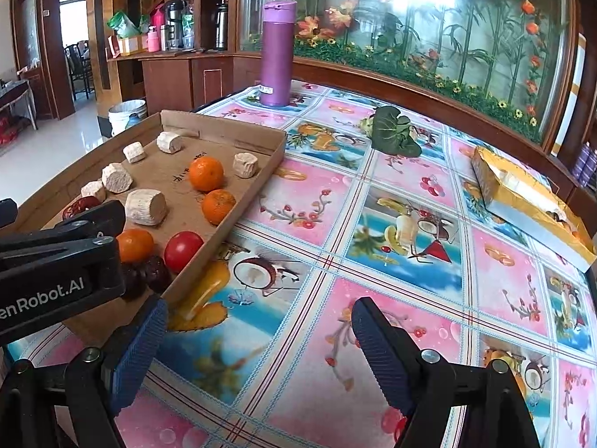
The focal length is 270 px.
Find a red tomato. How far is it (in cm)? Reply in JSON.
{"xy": [182, 250], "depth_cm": 18.7}
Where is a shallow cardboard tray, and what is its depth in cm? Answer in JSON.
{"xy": [259, 176], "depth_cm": 25.2}
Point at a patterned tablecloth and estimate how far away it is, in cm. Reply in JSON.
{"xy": [396, 251], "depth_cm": 23.1}
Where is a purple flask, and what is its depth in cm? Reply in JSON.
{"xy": [276, 52], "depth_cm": 43.4}
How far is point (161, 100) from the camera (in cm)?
152.9
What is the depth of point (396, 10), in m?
0.856
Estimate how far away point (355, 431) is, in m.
0.120
